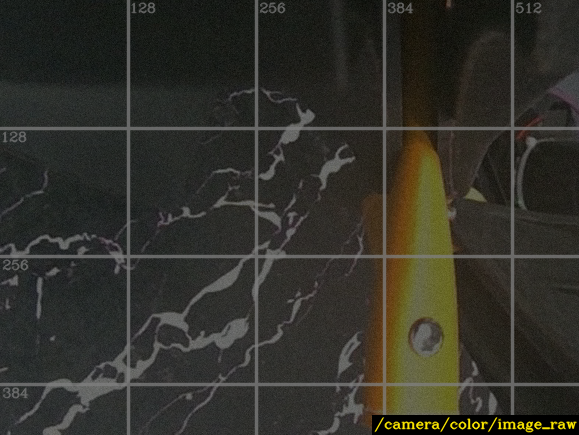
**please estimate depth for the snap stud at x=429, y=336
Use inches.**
About 4.0in

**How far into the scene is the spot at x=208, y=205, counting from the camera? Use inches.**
About 12.9in

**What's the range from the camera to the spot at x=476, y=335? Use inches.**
About 8.2in

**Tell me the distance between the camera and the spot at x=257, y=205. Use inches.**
About 13.6in

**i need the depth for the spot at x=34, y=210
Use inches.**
About 11.0in

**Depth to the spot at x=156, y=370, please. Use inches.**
About 12.5in

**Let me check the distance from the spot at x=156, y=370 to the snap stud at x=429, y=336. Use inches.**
About 9.3in

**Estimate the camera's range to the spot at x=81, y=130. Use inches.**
About 10.3in

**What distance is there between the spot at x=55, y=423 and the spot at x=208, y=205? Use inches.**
About 4.7in

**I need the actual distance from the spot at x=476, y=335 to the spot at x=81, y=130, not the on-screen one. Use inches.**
About 6.6in

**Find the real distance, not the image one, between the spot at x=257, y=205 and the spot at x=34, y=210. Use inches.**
About 4.2in

